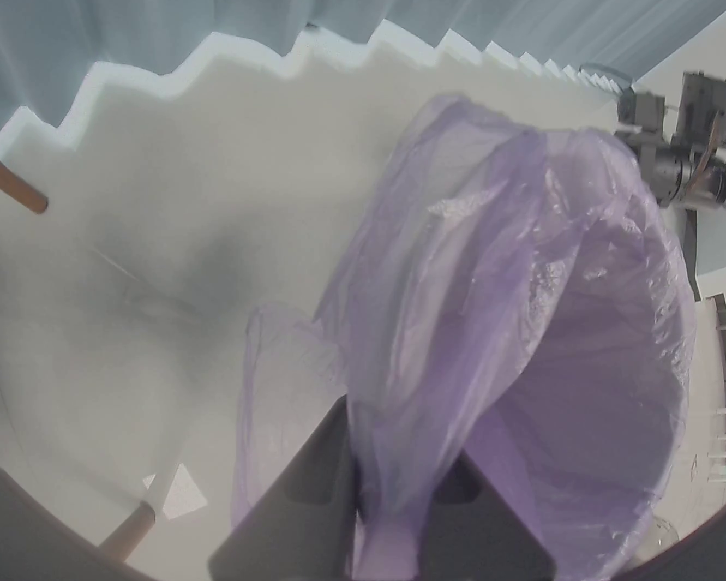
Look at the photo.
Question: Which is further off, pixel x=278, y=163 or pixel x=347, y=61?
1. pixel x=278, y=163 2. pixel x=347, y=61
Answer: 2

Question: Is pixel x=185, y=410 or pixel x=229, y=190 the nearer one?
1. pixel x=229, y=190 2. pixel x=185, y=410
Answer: 2

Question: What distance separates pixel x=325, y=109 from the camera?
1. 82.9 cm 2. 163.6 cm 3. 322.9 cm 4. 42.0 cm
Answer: 4

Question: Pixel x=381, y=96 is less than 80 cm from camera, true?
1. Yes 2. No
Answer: 1

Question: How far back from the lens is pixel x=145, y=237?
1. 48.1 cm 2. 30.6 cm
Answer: 2

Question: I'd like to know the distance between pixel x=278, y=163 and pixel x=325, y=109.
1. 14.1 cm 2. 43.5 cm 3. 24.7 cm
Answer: 1

